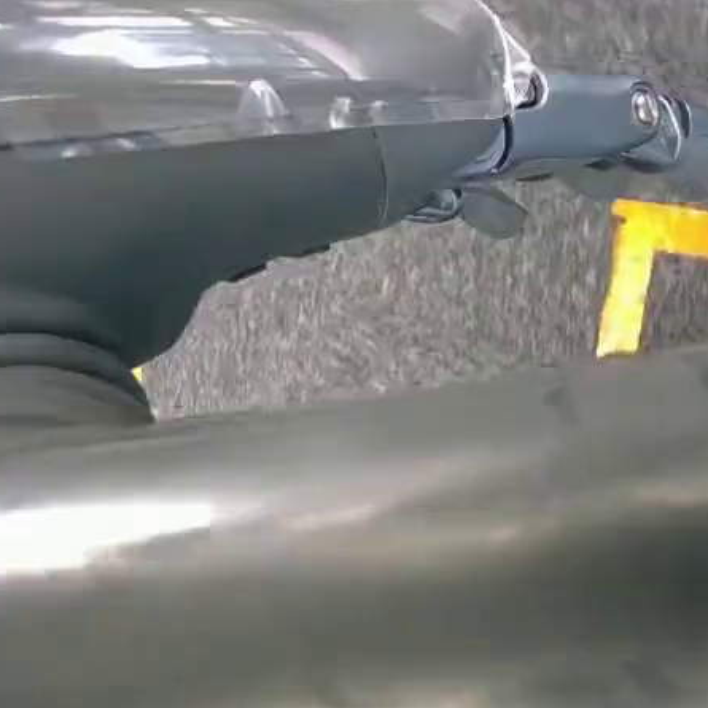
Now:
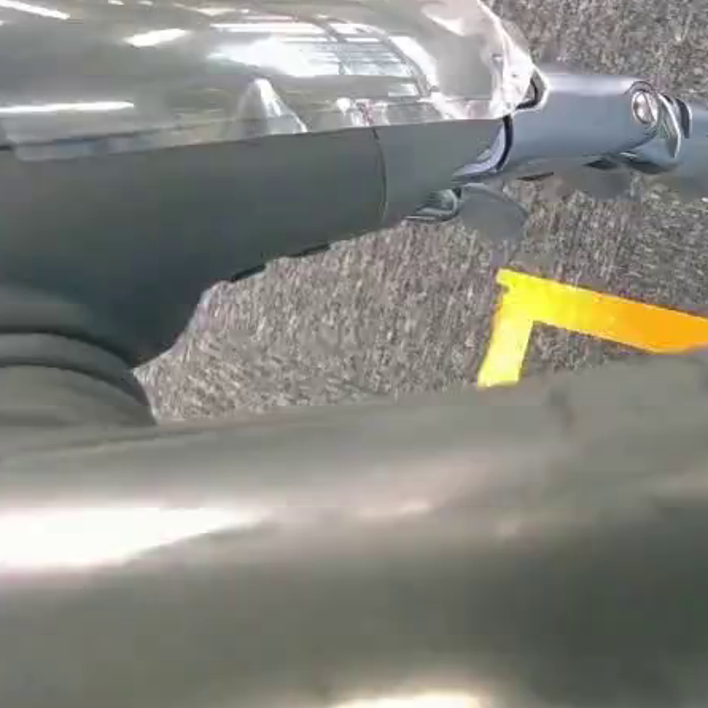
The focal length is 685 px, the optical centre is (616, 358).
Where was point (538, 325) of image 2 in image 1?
[660, 255]
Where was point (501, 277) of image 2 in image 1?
[618, 208]
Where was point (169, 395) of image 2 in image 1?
[310, 356]
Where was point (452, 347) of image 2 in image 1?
[573, 287]
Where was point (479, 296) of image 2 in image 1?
[596, 230]
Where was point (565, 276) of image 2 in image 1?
[685, 199]
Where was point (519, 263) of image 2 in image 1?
[634, 192]
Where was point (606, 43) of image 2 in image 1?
out of view
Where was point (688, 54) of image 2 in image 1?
out of view
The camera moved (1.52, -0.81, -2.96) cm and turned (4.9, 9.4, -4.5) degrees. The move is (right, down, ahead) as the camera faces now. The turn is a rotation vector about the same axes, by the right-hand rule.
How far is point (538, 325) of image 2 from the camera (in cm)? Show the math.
In image 1: (660, 255)
Lens distortion: small
Without the rotation = (660, 255) rotated by (-4.9, -9.4, 4.5) degrees = (553, 314)
Shift in x = 553 - 538 = 15 px
Pixels from centre = 553 - 616 = -63 px
Depth = (focal length × move right - pixels from centre × move ahead) / shift = (685 × 1.52 - (-63) × (-2.96)) / 15 = (1041.2 - 186.48) / 15 = 854.72 / 15 = 57.0 cm
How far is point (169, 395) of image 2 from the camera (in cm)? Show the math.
In image 1: (310, 356)
Lens distortion: small
Without the rotation = (310, 356) rotated by (-4.9, -9.4, 4.5) degrees = (161, 386)
Shift in y = 386 - 395 = -9 px, too small to triangulate
Estimated depth ≈ 64.1 cm
